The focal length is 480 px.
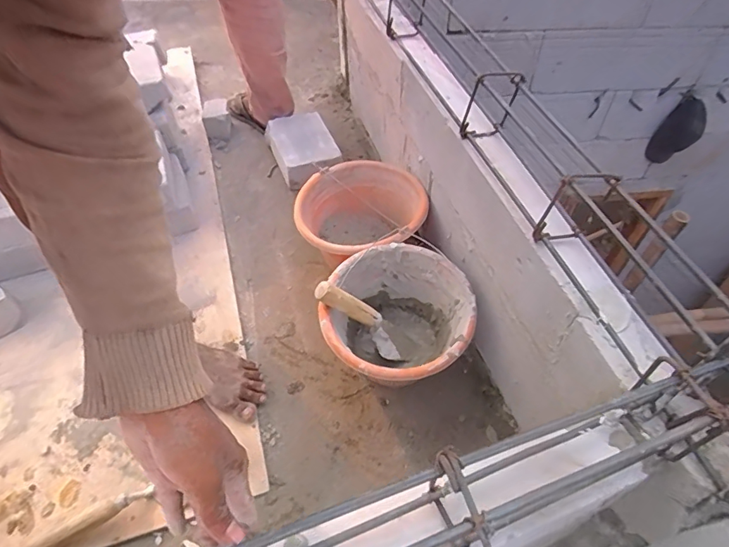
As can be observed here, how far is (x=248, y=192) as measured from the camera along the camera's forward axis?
119.3 centimetres

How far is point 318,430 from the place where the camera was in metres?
0.828

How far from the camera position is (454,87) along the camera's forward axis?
82.1 centimetres

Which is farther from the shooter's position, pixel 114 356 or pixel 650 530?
pixel 650 530

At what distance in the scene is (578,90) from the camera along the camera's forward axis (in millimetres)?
1466

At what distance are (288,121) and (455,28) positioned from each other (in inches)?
20.43

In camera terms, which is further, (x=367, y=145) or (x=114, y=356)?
(x=367, y=145)

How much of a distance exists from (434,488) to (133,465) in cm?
58.9

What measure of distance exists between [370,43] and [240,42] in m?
0.306

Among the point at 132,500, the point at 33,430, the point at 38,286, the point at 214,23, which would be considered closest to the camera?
the point at 132,500

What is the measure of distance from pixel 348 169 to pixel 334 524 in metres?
0.755

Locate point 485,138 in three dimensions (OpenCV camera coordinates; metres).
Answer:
(0.189, -0.210, 0.730)

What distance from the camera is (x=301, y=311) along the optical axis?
982 millimetres

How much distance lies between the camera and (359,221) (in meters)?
1.011

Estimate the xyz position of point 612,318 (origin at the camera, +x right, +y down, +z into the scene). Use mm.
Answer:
(294, 53, 541)

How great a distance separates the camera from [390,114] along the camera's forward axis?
1049 mm

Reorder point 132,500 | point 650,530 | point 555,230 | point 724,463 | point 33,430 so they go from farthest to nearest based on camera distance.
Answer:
point 33,430 > point 132,500 > point 555,230 > point 650,530 > point 724,463

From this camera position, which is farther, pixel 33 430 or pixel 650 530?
pixel 33 430

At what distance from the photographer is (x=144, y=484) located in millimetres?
771

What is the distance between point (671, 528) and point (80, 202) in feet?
2.030

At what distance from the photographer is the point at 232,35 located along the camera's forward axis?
111.5 centimetres

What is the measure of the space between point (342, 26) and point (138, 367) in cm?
114.8

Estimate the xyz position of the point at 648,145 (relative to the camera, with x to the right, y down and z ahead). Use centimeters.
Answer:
(100.0, -44.8, 159.9)
